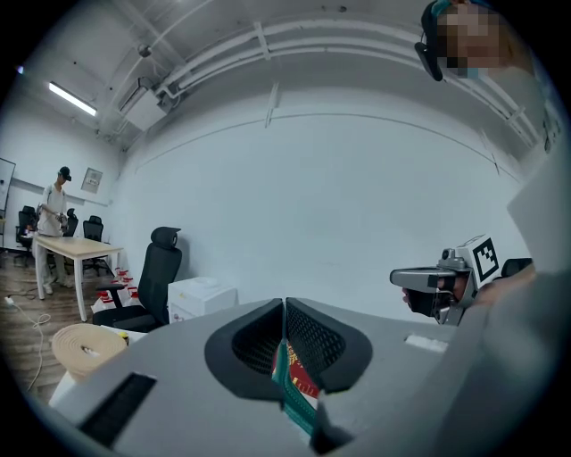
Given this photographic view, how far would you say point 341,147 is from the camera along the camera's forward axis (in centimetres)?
77.3

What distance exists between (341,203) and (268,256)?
530mm

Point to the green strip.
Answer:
[292, 393]

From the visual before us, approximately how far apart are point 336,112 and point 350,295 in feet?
4.21

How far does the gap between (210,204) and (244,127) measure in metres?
0.75

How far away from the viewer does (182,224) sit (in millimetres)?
1025

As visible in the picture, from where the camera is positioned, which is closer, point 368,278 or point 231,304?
point 368,278

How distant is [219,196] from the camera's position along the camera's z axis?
0.95 metres

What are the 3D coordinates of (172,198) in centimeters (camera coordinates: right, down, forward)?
(-113.0, -31.4, 111.9)

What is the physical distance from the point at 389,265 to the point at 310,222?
51.0 cm

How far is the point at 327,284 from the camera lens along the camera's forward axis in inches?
27.44

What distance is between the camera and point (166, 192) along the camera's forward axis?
1.17m

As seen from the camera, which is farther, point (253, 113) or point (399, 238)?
point (253, 113)

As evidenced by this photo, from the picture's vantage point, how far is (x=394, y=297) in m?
0.59

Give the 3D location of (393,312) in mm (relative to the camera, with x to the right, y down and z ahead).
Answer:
(621, 478, 578)

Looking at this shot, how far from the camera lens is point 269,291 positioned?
769 millimetres

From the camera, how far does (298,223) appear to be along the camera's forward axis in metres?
0.78

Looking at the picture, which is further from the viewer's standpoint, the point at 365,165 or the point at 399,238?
the point at 365,165
